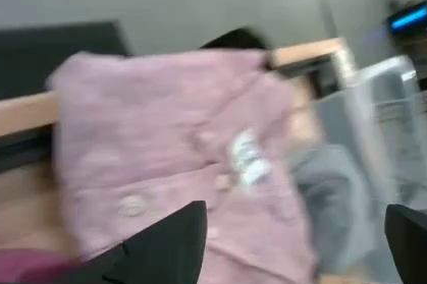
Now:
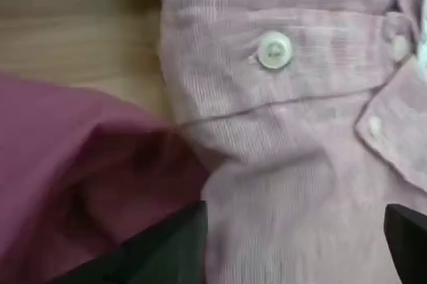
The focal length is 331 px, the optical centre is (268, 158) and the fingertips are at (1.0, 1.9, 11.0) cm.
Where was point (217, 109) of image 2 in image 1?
[100, 244]
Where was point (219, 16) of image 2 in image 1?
[98, 193]
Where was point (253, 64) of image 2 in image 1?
[121, 215]
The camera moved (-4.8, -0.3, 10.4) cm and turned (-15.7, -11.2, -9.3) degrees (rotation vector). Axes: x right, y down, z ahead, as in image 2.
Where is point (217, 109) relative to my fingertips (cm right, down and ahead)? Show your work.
Same point in image 1: (100, 244)
Lens distortion: too large to triangulate
Depth ≈ 11.0 cm
Right of the camera = (x - centre x) × depth / focal length = (217 - 268) × 11.0 / 331 = -1.7 cm
Down from the camera = (y - centre y) × depth / focal length = (109 - 158) × 11.0 / 331 = -1.6 cm
From the fingertips = (right, down, depth) - fingertips = (-1.7, -1.6, 11.0) - (1.0, 1.9, 11.0) = (-2.7, -3.5, 0.0) cm
Between the fingers? no
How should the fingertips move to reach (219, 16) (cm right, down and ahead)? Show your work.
Same point in image 1: (98, 193)
Lens distortion: small
Without the rotation = (98, 193) rotated by (15.7, 11.2, 9.3) degrees = (175, 81)
Shift in y = 81 - 16 = 65 px
Pixels from centre = 81 - 158 = -77 px
Depth = (focal length × move down - pixels from centre × move ahead) / shift = (331 × (-0.3) - (-77) × 10.4) / 65 = (-99.3 - (-800.8)) / 65 = 701.5 / 65 = 10.8 cm
Right of the camera = (x - centre x) × depth / focal length = (219 - 268) × 10.8 / 331 = -1.6 cm
Down from the camera = (y - centre y) × depth / focal length = (16 - 158) × 10.8 / 331 = -4.6 cm
From the fingertips = (right, down, depth) - fingertips = (-1.6, -4.6, 10.8) - (1.0, 1.9, 11.0) = (-2.6, -6.5, -0.2) cm
Between the fingers? no
